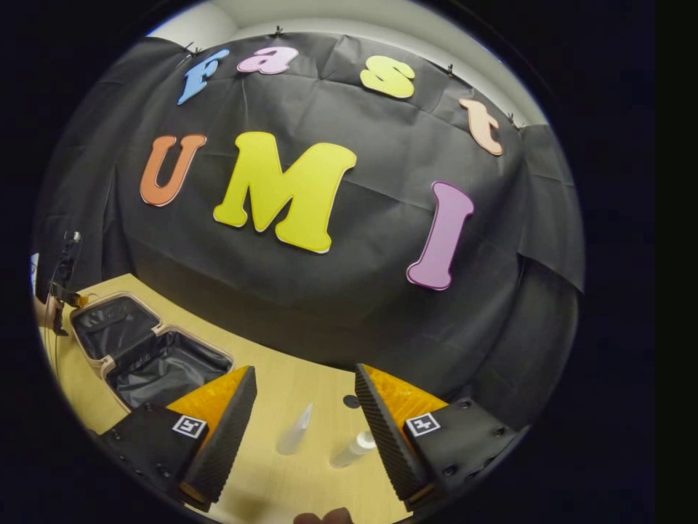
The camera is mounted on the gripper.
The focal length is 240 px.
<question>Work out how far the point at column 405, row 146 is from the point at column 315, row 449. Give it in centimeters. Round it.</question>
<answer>about 90 centimeters</answer>
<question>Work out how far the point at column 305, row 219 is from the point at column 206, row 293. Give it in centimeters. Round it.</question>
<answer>about 43 centimeters</answer>
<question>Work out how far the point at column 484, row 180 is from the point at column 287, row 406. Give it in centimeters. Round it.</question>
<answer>about 91 centimeters</answer>
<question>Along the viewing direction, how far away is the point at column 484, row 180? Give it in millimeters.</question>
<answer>about 619 millimeters</answer>
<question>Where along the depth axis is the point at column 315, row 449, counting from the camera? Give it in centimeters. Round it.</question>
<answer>about 36 centimeters</answer>
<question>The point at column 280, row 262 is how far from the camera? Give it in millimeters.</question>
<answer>about 658 millimeters</answer>
